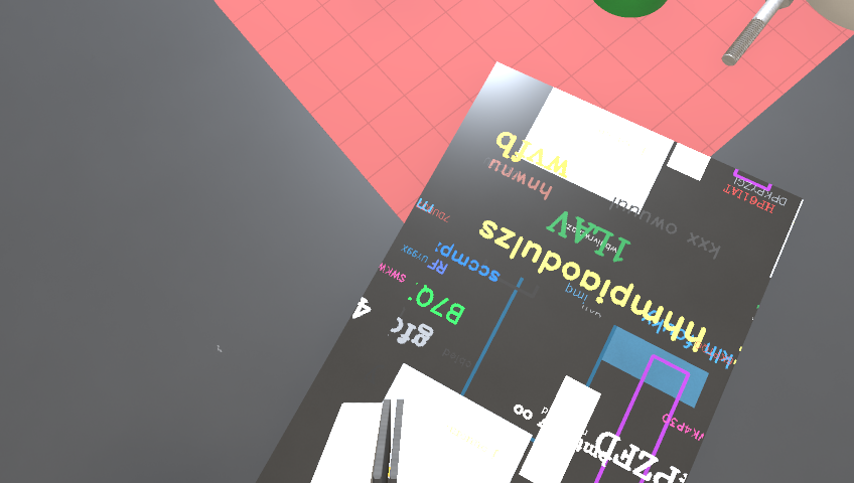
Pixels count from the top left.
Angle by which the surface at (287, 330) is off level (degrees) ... 0°
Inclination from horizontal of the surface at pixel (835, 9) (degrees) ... 83°
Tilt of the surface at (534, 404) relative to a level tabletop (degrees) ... 0°
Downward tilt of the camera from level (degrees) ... 75°
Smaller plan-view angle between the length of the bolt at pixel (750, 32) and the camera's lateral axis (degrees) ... 50°
